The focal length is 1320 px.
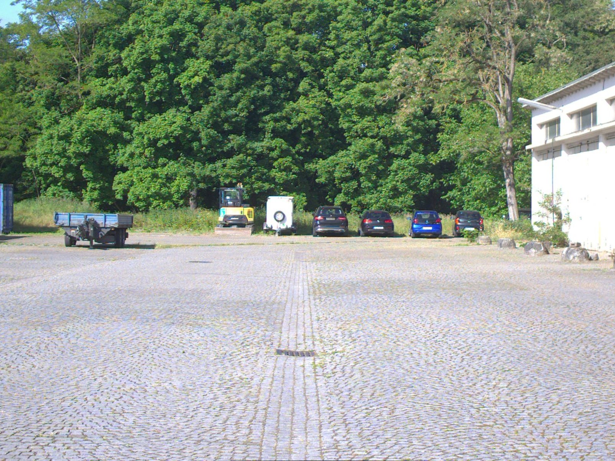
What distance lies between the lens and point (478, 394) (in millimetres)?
10981

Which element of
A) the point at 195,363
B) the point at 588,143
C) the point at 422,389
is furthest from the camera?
the point at 588,143

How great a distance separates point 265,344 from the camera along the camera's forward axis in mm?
15713

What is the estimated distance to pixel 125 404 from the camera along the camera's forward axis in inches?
413

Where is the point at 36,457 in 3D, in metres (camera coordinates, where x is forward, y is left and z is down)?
(8.21, 1.69, 1.40)

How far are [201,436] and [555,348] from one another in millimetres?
6210

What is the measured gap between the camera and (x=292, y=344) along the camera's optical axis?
15.9 metres

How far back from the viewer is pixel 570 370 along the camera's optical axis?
483 inches

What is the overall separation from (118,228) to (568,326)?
36972 mm

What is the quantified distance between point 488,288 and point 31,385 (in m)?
14.2

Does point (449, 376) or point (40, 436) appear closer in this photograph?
point (40, 436)

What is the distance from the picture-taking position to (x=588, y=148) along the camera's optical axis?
45.9 meters

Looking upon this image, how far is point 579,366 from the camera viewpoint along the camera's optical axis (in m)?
12.6

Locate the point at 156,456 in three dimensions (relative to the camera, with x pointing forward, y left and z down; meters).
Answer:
(8.31, 0.95, 1.42)

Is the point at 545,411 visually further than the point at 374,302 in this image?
No

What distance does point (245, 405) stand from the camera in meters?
10.7

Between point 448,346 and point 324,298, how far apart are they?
8544 mm

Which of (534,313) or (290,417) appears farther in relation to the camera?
(534,313)

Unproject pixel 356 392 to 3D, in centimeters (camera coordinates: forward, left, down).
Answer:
(1144, -42, 140)

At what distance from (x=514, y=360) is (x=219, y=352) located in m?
3.33

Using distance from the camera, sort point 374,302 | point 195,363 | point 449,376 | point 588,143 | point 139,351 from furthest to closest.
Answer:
point 588,143
point 374,302
point 139,351
point 195,363
point 449,376

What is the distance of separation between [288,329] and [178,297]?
18.7 ft

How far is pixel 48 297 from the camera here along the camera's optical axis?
2295cm
